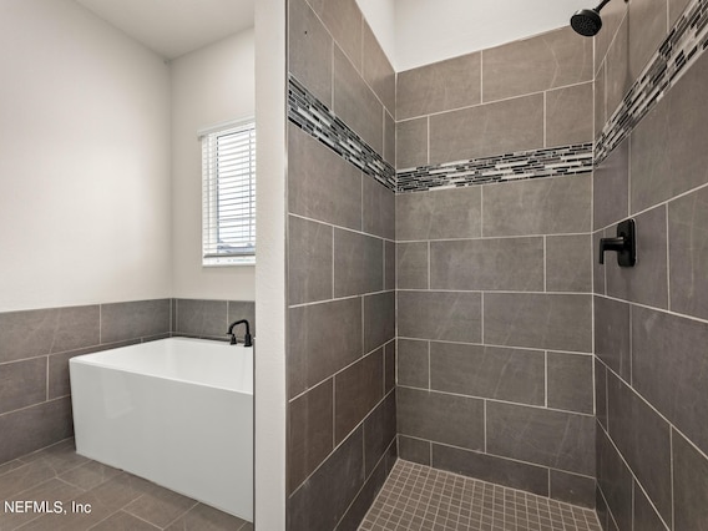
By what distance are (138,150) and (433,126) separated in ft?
7.72

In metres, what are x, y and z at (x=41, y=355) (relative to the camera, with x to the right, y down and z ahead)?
(-1.97, 0.57, 2.17)

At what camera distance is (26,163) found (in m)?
2.13

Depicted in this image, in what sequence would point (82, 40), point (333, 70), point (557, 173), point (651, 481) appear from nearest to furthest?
point (651, 481), point (333, 70), point (557, 173), point (82, 40)

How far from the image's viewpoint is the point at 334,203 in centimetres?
136

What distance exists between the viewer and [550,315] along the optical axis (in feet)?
5.60

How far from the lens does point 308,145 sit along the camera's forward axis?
120 centimetres

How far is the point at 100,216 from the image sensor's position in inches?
99.5

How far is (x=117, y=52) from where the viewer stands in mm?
2671

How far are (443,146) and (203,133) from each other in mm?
2030

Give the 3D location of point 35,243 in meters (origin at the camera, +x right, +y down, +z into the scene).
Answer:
(-2.01, -0.14, 2.16)

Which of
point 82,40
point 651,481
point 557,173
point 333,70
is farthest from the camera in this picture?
point 82,40

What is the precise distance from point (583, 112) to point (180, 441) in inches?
101

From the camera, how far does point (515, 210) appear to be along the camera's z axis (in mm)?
1764

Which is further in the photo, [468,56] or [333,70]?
[468,56]

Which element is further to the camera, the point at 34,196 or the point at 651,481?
the point at 34,196

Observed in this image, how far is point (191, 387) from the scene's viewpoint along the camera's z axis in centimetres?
168

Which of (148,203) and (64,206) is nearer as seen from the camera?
(64,206)

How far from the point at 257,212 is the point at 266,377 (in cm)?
53

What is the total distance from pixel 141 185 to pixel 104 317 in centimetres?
108

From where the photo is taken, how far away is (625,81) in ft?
4.02

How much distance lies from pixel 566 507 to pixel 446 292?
3.77 ft

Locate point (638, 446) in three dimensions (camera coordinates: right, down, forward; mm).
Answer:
(897, 571, 1088)
